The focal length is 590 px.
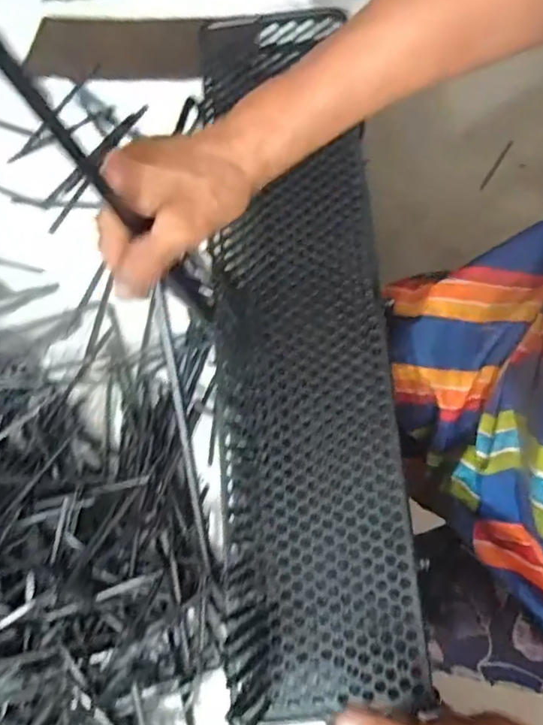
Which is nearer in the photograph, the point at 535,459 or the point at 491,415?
the point at 535,459

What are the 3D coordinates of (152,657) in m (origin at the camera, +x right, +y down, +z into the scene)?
(-0.096, 0.249, 0.513)

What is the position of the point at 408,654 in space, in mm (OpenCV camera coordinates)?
(100, 206, 408)

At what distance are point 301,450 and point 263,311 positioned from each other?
121 millimetres

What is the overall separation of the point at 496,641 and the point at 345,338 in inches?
11.30

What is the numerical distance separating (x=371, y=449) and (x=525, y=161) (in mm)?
948

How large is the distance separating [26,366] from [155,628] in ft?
0.929

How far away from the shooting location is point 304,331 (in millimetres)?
490

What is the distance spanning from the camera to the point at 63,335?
2.030ft

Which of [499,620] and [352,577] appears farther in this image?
[499,620]

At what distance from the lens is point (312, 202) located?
520 millimetres

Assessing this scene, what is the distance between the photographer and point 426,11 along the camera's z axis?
0.958 ft

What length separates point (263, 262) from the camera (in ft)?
1.682

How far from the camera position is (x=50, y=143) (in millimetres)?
689

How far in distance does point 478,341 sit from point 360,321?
5.14 inches

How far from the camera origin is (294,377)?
0.478m

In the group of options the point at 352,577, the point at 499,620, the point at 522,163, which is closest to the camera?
the point at 352,577

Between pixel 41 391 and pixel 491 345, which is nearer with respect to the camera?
pixel 491 345

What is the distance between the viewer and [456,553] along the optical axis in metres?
0.541

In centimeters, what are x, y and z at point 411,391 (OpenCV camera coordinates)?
(14.3, 2.9, 57.1)

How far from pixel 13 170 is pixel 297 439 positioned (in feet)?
1.534

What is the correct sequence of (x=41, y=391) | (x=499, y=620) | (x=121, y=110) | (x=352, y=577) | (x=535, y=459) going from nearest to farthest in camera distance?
(x=535, y=459), (x=352, y=577), (x=499, y=620), (x=41, y=391), (x=121, y=110)

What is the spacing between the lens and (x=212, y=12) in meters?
0.703
